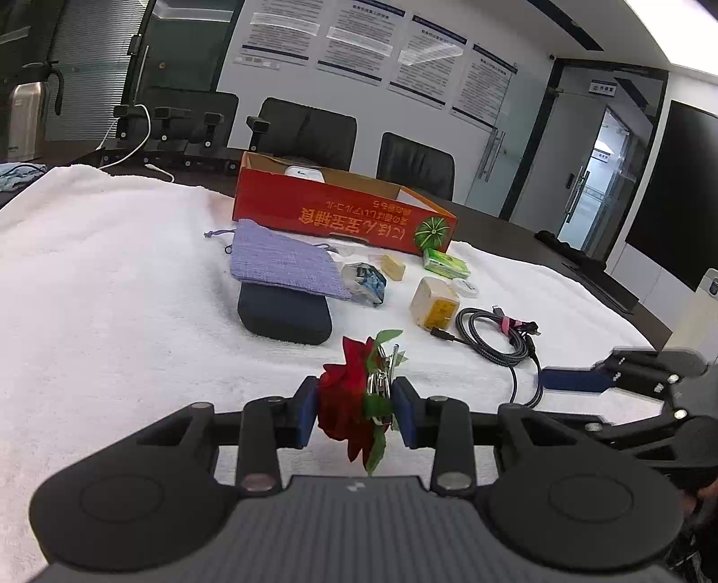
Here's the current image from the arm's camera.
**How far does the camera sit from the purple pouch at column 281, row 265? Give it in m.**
approximately 0.259 meters

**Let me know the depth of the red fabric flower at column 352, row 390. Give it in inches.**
approximately 5.3 inches

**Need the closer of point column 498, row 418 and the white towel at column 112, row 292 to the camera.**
point column 498, row 418

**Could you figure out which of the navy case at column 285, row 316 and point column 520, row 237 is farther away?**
point column 520, row 237

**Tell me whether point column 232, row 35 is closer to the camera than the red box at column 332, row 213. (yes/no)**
no

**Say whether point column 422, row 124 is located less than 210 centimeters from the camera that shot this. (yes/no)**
no

